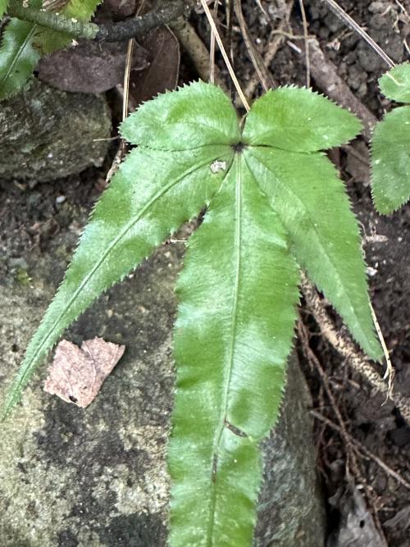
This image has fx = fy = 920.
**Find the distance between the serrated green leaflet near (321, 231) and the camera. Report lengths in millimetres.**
269 mm

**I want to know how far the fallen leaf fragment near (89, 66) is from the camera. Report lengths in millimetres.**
313 mm

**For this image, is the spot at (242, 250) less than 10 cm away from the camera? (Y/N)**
N

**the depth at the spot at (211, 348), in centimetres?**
26.9 cm

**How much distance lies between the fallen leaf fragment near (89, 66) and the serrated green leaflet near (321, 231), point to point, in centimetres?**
10.3 cm

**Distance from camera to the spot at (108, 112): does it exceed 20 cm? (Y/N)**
Y

